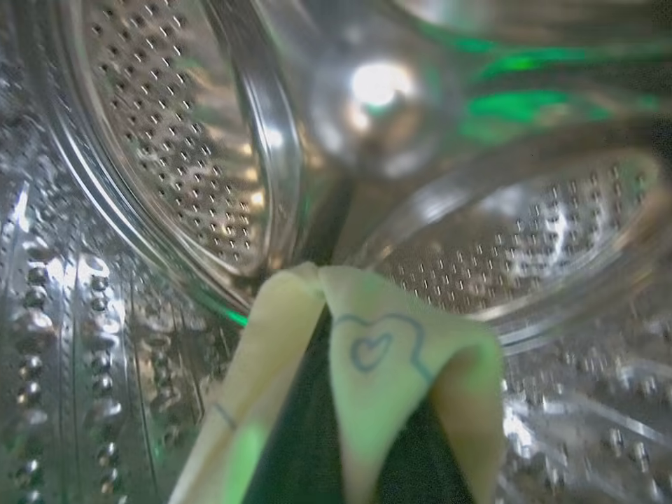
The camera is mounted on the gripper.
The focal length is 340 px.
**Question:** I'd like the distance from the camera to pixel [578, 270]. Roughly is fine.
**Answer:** Somewhere near 25 cm.

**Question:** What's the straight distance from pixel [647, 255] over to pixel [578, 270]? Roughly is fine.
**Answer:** About 4 cm apart.

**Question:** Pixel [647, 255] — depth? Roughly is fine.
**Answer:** Approximately 22 cm.

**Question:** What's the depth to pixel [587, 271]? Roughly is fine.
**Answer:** The camera is 24 cm from pixel [587, 271].

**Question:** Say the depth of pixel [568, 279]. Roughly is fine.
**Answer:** 26 cm or so.

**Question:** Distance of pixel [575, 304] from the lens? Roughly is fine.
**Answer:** Roughly 25 cm.

